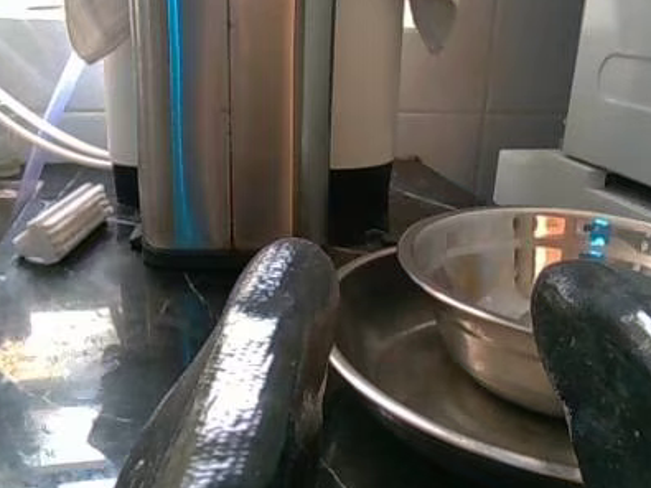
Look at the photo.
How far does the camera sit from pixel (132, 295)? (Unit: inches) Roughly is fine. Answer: It's roughly 14in from the lens.
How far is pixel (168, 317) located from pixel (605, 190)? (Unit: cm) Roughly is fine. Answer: They're about 33cm apart.
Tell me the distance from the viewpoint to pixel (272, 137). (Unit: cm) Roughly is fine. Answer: Looks like 36cm.
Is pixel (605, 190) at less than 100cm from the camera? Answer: yes
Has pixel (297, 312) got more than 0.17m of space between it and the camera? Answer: no
